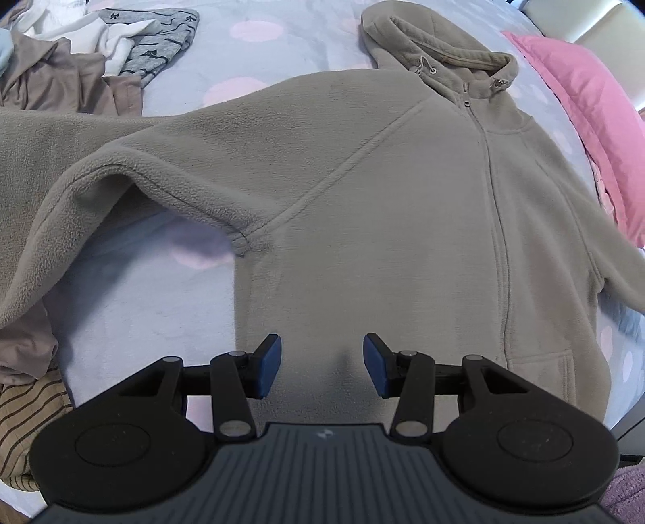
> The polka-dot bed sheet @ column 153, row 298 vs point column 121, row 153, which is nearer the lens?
point column 121, row 153
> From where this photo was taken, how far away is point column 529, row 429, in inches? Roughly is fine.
2 inches
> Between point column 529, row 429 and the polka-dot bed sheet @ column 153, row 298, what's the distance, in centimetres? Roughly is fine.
24 centimetres
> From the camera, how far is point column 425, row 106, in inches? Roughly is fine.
11 inches
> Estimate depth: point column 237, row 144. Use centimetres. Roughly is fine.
20 centimetres
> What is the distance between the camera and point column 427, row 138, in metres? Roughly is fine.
0.28 metres
